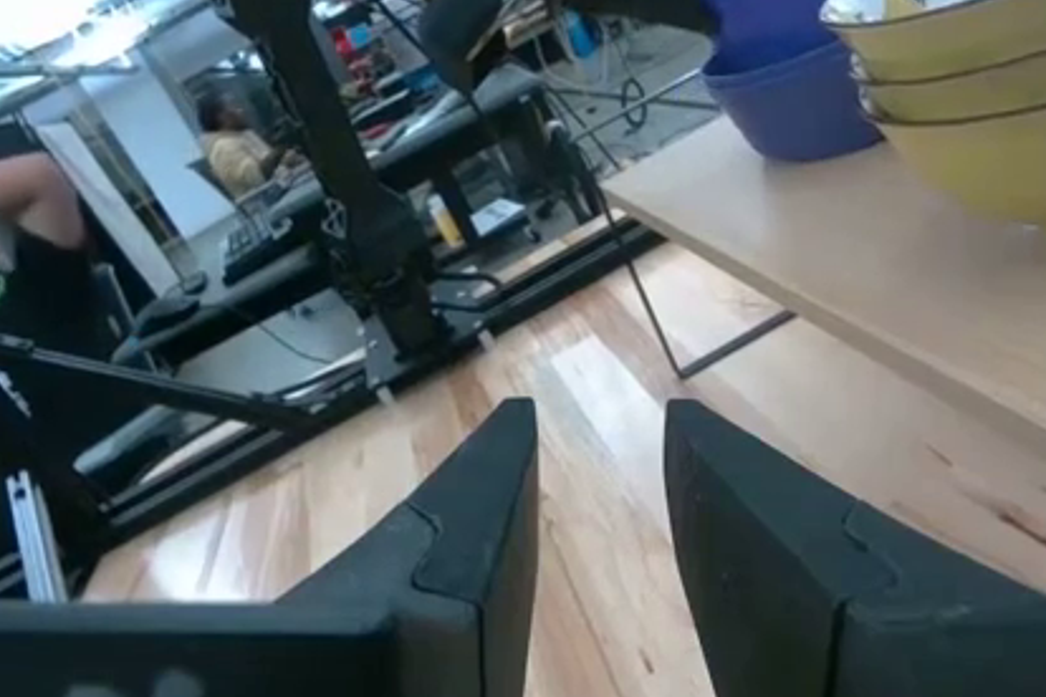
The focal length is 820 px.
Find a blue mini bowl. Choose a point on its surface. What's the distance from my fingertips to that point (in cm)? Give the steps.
Where the fingertips would meet: pixel (599, 423), depth ≈ 10.9 cm
Blue mini bowl: pixel (789, 102), depth ≈ 34.8 cm
Forward = object depth - fingertip depth = 34.8 - 10.9 = 23.9 cm
Right of the fingertips ≈ 10.4 cm
Down from the fingertips ≈ -9.6 cm
Straight-line distance = √(forward² + right² + down²) = √(23.9² + 10.4² + (-9.6)²) = 27.8 cm
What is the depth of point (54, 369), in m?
0.719
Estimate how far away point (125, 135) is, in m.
4.305
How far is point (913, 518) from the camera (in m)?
0.364
